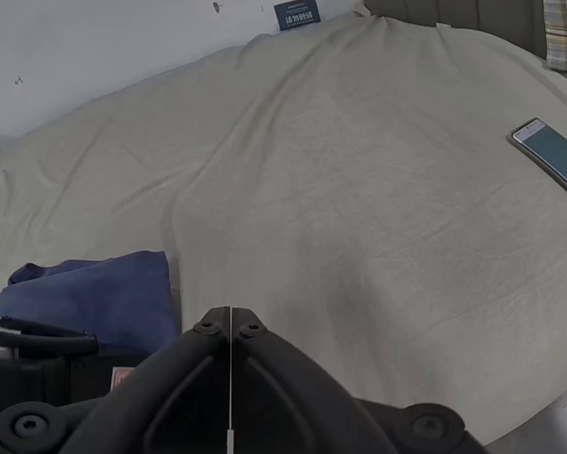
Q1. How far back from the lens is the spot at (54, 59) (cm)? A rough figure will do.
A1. Close to 79 cm.

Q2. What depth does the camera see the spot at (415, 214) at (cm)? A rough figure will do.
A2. 24 cm from the camera.

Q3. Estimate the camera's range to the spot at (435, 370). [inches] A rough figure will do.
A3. The camera is 6 in from the spot at (435, 370).

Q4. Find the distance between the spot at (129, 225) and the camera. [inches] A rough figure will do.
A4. It's 12 in away.

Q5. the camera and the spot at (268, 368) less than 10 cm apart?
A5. Yep

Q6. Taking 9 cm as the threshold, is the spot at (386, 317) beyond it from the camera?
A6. Yep

